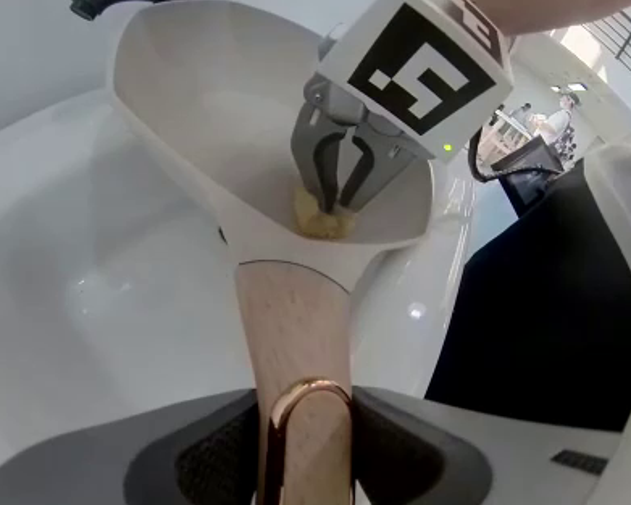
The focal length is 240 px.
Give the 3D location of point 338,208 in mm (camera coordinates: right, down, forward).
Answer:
(23, -44, 241)

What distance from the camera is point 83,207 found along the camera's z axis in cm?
15.5

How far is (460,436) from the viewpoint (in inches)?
1.89

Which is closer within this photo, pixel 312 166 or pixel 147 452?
pixel 147 452

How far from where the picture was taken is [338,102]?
4.98 inches

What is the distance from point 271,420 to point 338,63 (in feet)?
0.509

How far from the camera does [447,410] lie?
0.204 ft

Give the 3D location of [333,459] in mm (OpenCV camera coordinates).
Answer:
(7, 71, 68)

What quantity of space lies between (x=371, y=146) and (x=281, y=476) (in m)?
0.200

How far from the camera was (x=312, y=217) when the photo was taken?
0.765 ft

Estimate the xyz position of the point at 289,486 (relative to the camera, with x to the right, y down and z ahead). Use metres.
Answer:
(-0.008, 0.077, 0.060)

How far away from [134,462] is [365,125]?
196 millimetres

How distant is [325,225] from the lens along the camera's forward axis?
0.235 metres

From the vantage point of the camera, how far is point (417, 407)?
6.7cm

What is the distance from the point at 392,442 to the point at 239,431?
48 millimetres

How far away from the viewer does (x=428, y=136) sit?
0.392 ft

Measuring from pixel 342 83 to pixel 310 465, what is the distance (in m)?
0.166

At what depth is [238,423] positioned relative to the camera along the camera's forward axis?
0.063m

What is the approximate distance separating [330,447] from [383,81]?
0.512 ft
